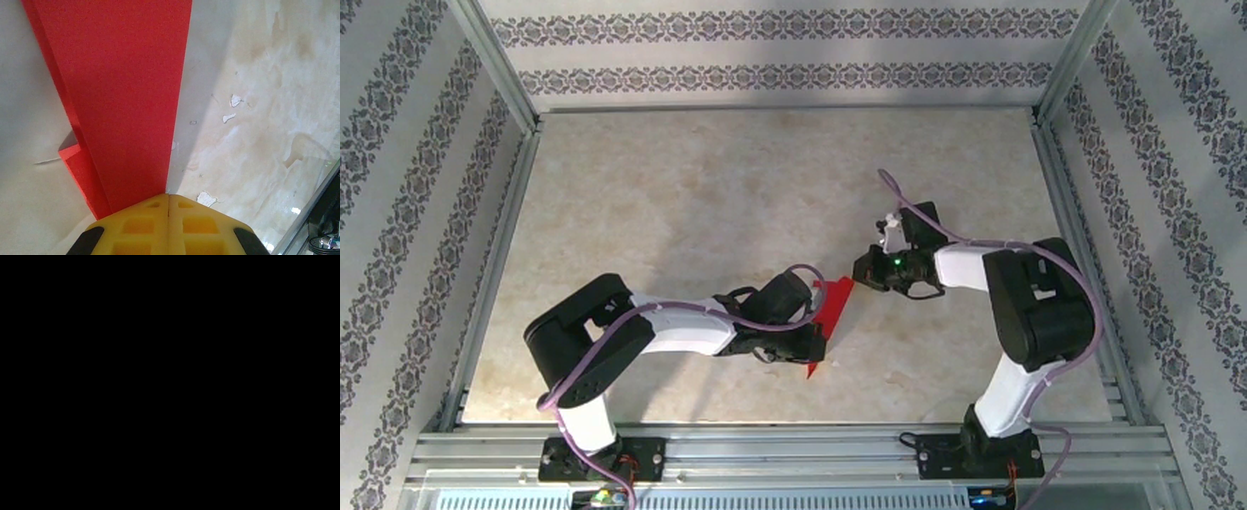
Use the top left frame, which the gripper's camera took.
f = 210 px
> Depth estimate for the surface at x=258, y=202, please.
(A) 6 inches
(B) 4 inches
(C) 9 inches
(A) 6 inches
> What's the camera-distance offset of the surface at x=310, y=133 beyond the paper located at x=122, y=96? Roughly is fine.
4 inches
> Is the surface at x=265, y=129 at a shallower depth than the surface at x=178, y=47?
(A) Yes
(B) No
(B) No
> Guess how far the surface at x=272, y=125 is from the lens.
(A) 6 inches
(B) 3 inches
(A) 6 inches
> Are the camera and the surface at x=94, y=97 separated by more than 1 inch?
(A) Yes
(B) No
(A) Yes
